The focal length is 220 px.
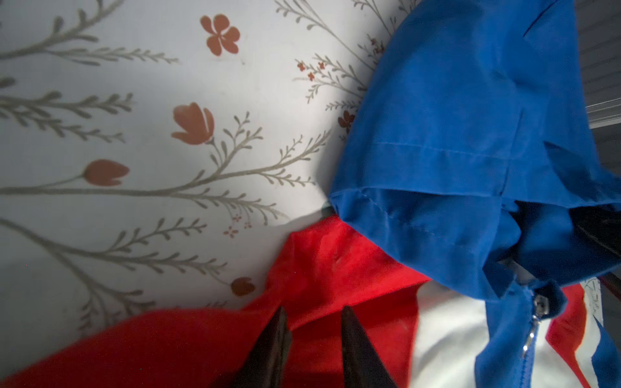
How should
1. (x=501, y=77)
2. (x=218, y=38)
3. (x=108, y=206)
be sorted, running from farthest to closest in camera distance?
(x=501, y=77), (x=218, y=38), (x=108, y=206)

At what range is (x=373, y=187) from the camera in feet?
0.31

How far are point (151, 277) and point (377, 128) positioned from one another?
0.11 meters

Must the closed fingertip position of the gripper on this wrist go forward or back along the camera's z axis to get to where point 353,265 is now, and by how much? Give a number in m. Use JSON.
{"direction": "forward", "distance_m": 0.019}

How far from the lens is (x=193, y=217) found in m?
0.08

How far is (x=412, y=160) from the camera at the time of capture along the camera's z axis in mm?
99

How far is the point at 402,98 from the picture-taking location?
0.10 meters

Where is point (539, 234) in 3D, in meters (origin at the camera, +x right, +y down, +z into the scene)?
(0.164, 0.028, 0.155)

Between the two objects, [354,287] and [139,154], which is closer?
[139,154]

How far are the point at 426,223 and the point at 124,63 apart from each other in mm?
143

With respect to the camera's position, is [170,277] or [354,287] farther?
[354,287]

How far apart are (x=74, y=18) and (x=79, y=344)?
9.7 cm

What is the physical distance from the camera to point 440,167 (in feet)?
0.34

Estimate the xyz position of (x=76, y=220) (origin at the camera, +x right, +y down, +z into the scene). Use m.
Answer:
(-0.073, 0.008, 0.068)

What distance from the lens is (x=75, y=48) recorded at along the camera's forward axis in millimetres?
70

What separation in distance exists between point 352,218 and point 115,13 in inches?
4.64

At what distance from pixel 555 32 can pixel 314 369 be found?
248mm

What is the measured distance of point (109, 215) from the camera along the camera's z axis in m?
0.07

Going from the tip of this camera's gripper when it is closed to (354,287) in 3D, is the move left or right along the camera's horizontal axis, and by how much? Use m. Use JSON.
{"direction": "right", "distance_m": 0.022}

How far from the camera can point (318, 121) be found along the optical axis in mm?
116

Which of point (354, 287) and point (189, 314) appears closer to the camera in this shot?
point (189, 314)

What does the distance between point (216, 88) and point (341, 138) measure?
0.07 m

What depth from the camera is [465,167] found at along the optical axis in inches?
4.14

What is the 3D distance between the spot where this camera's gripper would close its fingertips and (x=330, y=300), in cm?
1.5

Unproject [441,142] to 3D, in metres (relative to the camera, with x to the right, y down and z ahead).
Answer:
(0.063, -0.023, 0.104)

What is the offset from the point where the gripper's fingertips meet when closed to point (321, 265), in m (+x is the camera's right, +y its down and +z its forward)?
(0.006, -0.017, 0.012)

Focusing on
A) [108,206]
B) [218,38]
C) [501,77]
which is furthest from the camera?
[501,77]
